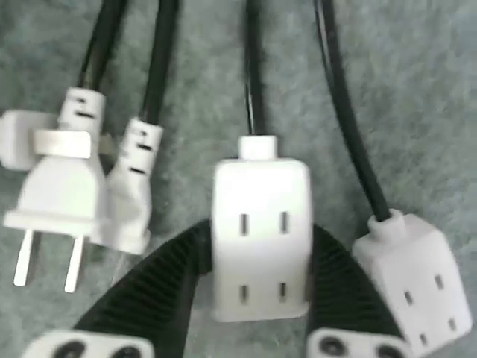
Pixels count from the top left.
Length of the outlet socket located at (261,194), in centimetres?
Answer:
5.9 centimetres.
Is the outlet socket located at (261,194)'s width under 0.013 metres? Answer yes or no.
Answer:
No.
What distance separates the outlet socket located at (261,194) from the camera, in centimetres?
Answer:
10.2 centimetres.
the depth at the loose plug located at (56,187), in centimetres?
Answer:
8.4 centimetres.
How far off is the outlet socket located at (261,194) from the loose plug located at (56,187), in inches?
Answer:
2.2 inches.
